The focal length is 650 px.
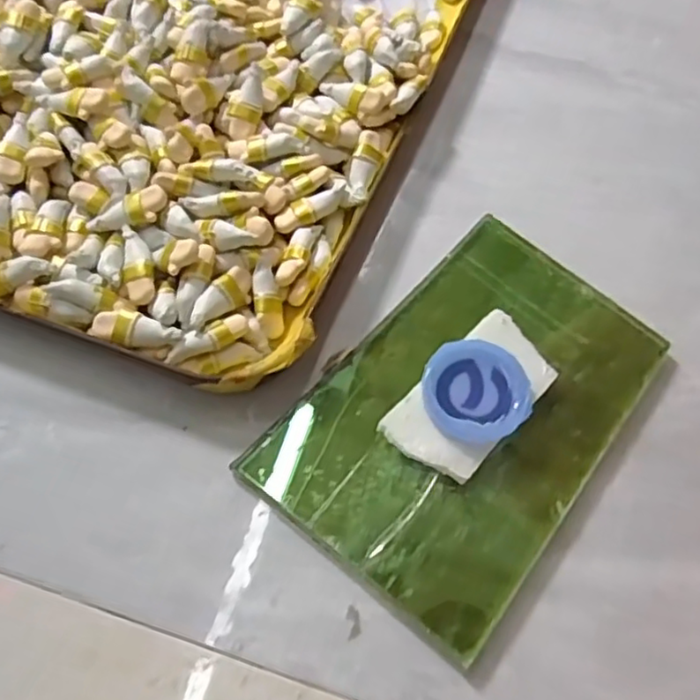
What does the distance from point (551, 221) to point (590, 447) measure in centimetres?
7.6

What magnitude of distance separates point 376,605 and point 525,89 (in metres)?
0.179

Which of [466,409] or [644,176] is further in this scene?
[644,176]

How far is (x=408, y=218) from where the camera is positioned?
0.200m

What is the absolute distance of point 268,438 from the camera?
165mm

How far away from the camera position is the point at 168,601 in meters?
0.148

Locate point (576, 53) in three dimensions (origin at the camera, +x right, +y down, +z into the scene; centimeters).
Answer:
(8.3, -10.9, 24.1)

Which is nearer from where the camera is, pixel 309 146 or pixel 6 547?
pixel 6 547

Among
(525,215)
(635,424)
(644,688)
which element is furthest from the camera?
(525,215)

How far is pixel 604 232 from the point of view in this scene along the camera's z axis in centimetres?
20.1

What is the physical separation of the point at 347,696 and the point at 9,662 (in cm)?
7.3

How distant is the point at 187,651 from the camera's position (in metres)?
0.143

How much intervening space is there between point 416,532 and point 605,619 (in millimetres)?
47

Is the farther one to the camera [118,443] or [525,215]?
[525,215]

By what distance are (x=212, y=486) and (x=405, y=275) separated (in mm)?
79

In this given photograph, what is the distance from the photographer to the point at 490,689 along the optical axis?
0.462 feet

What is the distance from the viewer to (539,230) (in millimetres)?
203

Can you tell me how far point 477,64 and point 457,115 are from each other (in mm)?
27

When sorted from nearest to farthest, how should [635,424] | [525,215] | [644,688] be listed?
[644,688]
[635,424]
[525,215]

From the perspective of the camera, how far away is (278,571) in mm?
151

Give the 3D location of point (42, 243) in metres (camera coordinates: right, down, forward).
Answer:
(-0.080, -0.028, 0.169)

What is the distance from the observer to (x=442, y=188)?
0.681 feet

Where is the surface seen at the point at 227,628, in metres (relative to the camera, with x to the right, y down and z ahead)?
(-0.027, 0.062, 0.145)
